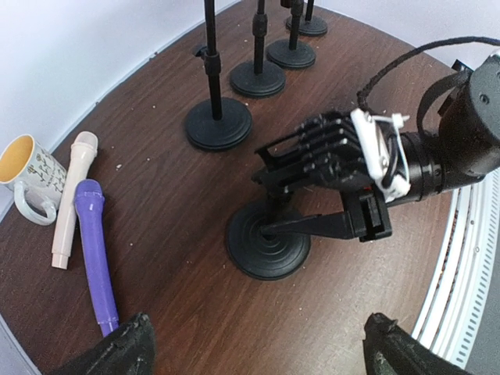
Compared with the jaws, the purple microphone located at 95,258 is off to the left.
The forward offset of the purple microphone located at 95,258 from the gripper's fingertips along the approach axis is 17.7 centimeters.
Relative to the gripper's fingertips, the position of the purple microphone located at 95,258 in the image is higher.
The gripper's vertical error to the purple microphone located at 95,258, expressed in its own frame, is 11.7 centimeters down.
